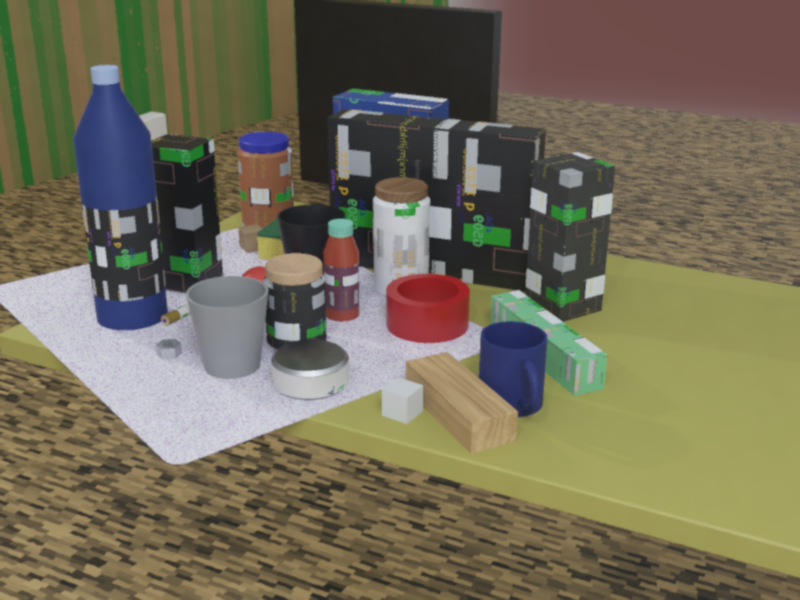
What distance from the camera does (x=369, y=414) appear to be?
1061 millimetres

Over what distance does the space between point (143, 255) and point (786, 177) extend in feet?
12.111

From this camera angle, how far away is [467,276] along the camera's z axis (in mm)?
1376

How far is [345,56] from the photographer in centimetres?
393.1

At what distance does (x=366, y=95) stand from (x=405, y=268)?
34.8 cm

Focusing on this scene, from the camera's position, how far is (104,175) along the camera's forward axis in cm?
116.0

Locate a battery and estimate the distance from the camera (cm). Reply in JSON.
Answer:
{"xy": [175, 315], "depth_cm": 125.5}

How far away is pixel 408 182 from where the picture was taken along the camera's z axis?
51.44 inches

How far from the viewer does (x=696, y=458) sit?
38.84 inches

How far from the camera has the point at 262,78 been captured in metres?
5.083

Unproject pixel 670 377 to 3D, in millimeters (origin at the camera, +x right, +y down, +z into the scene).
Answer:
(304, 87, 1138)

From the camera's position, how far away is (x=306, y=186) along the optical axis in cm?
416.8

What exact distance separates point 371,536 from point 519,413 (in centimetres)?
107.5

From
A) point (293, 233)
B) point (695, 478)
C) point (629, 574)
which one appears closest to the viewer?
point (695, 478)

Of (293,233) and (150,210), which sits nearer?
(150,210)

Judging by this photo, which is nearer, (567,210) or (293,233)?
(567,210)

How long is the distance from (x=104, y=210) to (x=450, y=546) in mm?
1125

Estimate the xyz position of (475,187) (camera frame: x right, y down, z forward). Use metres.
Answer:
(0.099, -0.147, 1.322)
